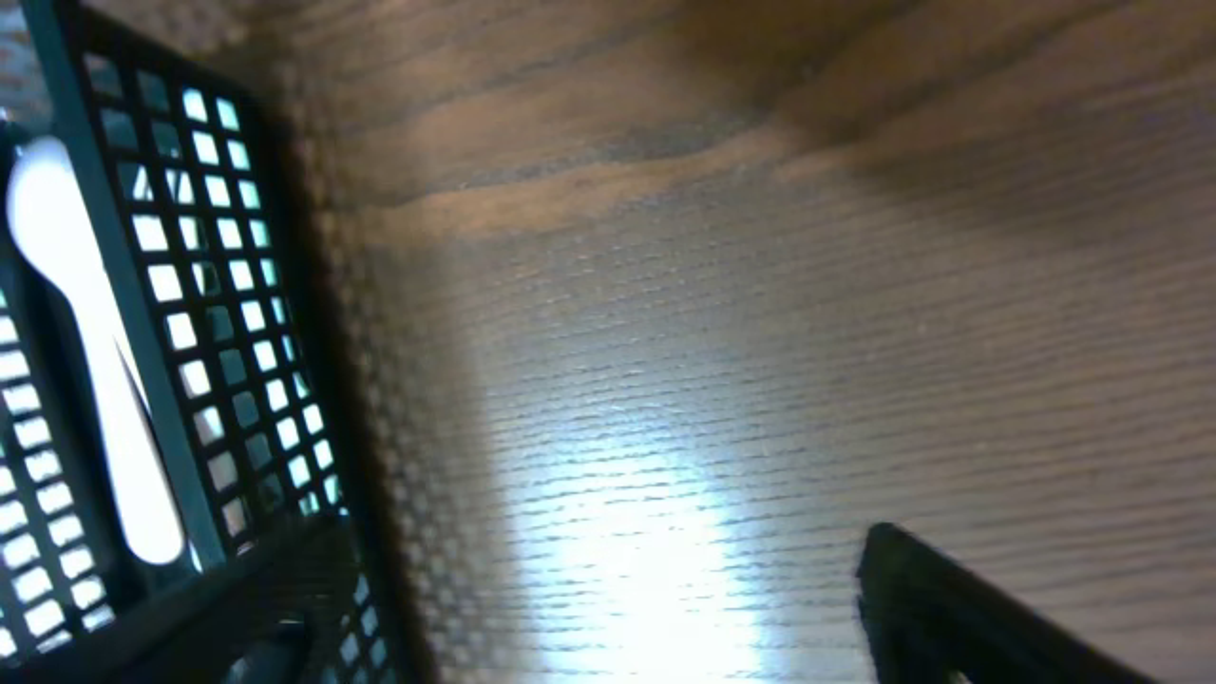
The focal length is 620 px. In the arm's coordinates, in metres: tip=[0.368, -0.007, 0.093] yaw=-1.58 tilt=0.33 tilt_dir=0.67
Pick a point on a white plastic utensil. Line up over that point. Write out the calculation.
White plastic utensil: at (48, 217)
Going straight down, the gripper lands at: (673, 393)
Offset right in the image ~ -0.219 m
Offset up in the image ~ 0.054 m
Image right, in the arm's axes = (cos(yaw), sin(yaw)) = (cos(-1.58), sin(-1.58)) = (-0.009, -1.000)
Image up, in the arm's axes = (-sin(yaw), cos(yaw)) = (1.000, -0.009)
Move = offset right * image right + offset up * image up = -0.219 * (-0.009, -1.000) + 0.054 * (1.000, -0.009) = (0.056, 0.219) m
Target = tip + move = (0.368, -0.007) + (0.056, 0.219) = (0.424, 0.212) m
Length of the move = sqrt(0.056**2 + 0.219**2) = 0.226 m
Lined up before moving (within 0.02 m)? 0.226 >= 0.02, so no
